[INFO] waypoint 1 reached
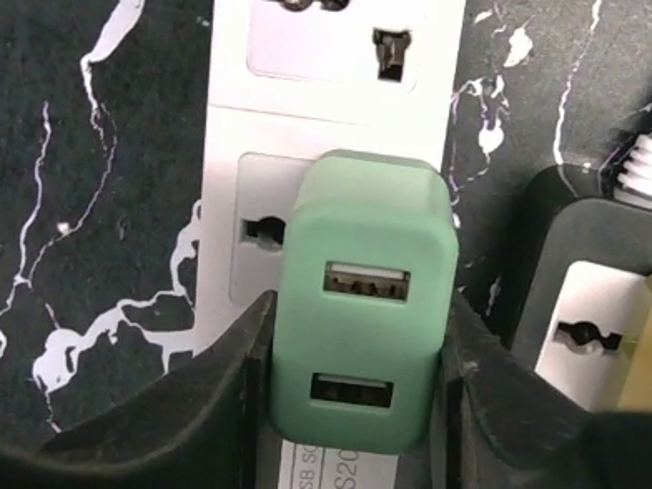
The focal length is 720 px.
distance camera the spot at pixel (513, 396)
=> 0.087 metres
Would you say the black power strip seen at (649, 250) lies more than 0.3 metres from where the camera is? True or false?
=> false
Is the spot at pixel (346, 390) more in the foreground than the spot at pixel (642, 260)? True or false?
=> true
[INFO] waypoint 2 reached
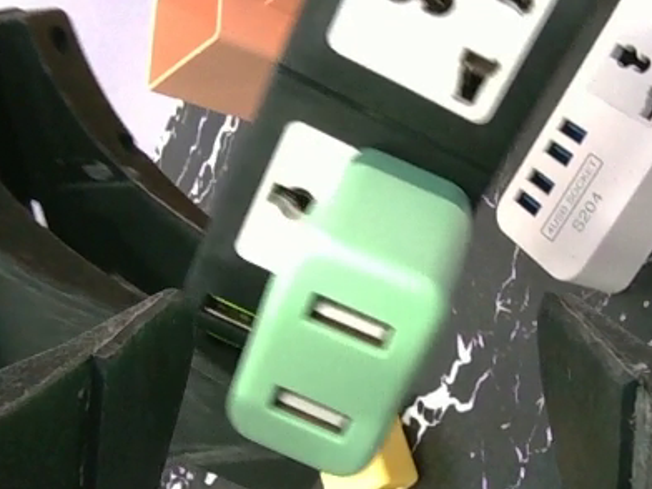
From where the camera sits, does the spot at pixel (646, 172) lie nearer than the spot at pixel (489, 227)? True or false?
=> true
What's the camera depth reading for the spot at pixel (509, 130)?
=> 0.132 metres
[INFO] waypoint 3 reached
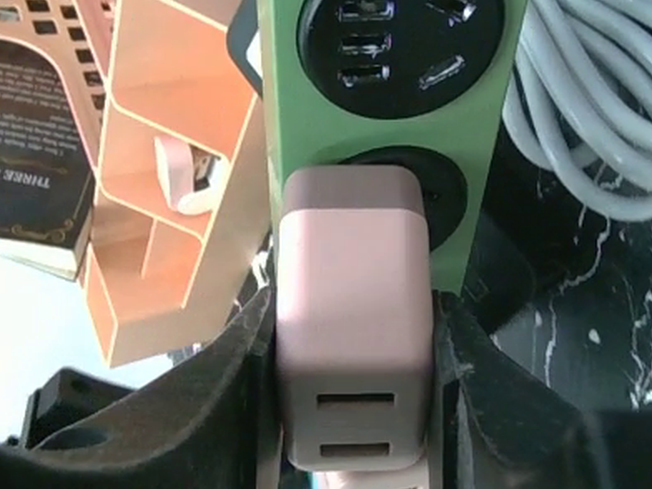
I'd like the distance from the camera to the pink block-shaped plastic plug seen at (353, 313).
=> 0.119 metres
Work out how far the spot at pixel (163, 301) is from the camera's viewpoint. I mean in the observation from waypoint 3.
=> 0.517 metres
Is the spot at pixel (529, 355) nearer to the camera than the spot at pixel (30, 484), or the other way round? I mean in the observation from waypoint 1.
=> the spot at pixel (30, 484)
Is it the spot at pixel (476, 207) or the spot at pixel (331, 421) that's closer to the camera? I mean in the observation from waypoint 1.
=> the spot at pixel (331, 421)
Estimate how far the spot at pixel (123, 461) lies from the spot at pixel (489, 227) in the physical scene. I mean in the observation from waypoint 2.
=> 0.232 metres
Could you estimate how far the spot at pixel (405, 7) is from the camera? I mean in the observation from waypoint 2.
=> 0.128 metres
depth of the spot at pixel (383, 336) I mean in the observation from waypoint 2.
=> 0.116 metres
